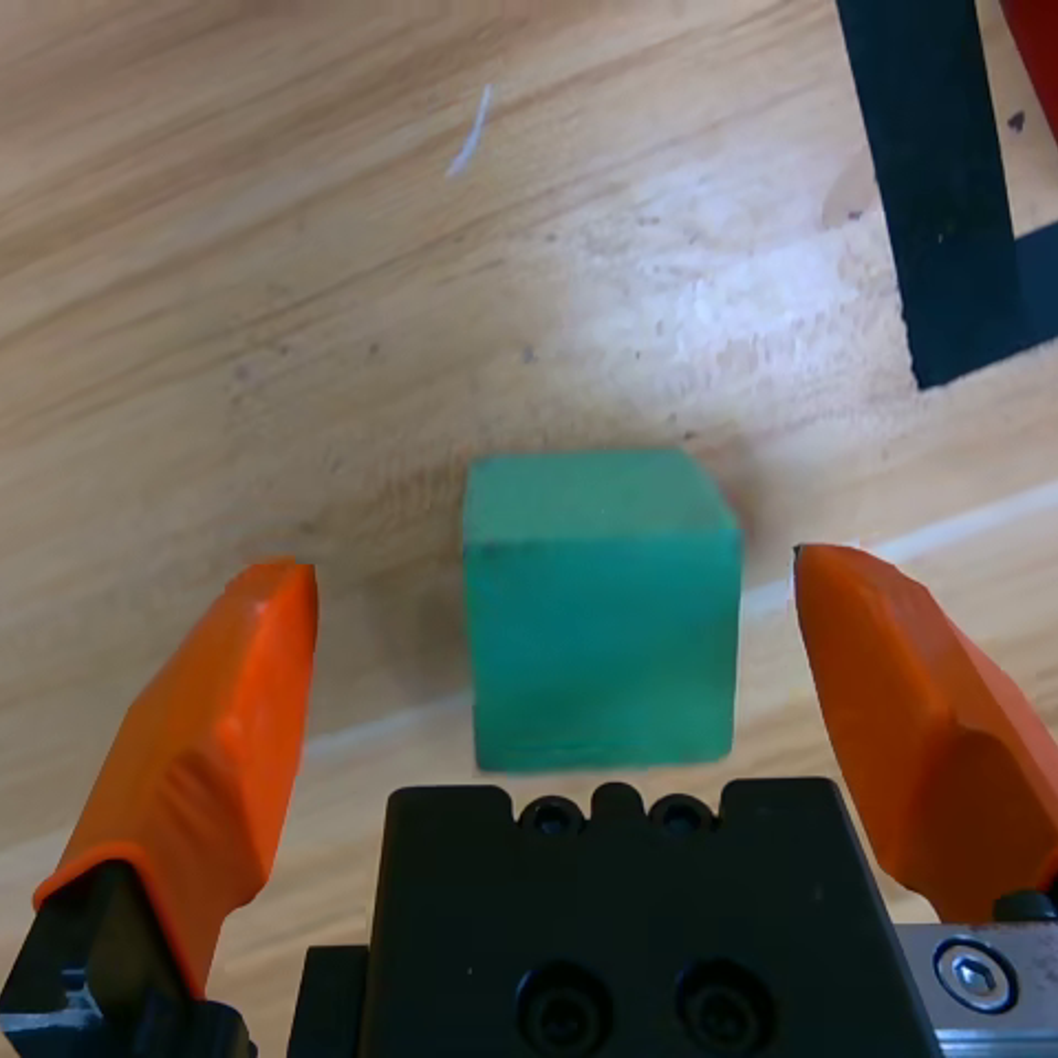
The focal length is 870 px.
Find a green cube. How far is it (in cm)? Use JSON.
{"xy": [596, 607], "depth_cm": 12.5}
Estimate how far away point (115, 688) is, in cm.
17.7
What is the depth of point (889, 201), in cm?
14.3
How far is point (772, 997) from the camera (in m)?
0.06
